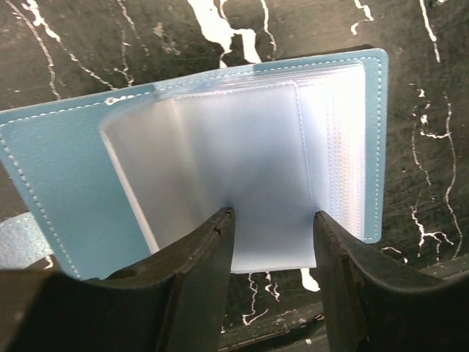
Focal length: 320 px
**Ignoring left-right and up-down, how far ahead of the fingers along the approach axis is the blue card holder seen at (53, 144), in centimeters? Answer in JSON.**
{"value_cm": 1.6}

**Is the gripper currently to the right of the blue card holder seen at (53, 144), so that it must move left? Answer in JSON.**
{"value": true}

